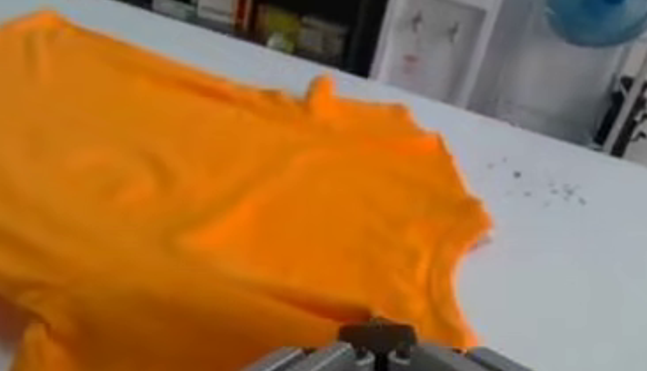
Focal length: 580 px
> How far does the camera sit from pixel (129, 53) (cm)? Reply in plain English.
Somewhere near 64.5 cm.
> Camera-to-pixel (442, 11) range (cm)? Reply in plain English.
158.8 cm from the camera.
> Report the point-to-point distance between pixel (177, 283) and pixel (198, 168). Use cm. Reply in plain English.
It's about 15.0 cm.
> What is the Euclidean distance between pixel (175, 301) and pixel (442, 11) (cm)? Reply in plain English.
Looks like 143.4 cm.
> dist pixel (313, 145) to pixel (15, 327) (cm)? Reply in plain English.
Around 31.9 cm, point to point.
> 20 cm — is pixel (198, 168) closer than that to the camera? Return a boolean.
false
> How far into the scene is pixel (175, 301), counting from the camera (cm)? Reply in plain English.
I'd say 32.8 cm.
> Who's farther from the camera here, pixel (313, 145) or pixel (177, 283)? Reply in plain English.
It would be pixel (313, 145).
